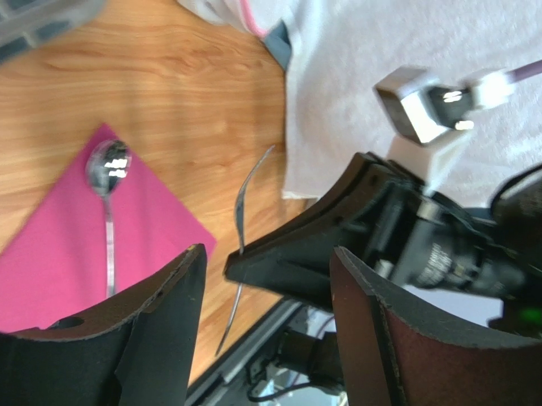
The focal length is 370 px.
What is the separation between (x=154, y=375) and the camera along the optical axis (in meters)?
0.082

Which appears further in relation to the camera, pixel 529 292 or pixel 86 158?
pixel 86 158

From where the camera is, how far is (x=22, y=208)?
9.93 inches

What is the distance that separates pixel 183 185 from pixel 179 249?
0.226 ft

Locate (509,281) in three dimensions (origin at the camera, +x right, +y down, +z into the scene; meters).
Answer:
(0.159, 0.052, 0.243)

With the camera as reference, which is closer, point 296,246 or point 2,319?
point 296,246

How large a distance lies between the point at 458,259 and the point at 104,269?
27.5 cm

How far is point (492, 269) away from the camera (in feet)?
0.779

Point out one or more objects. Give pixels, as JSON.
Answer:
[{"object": "fork", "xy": [241, 211]}]

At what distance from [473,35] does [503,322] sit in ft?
1.043

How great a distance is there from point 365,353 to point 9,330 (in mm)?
265

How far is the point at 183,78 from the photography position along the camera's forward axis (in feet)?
1.215

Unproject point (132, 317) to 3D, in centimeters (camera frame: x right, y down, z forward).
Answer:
(-2.9, 2.4, 7.5)

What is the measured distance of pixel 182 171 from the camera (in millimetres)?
383

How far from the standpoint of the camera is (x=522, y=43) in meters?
0.388

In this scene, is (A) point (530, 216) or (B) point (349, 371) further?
(A) point (530, 216)

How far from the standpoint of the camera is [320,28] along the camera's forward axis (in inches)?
20.15

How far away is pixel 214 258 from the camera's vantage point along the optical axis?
44.9 centimetres
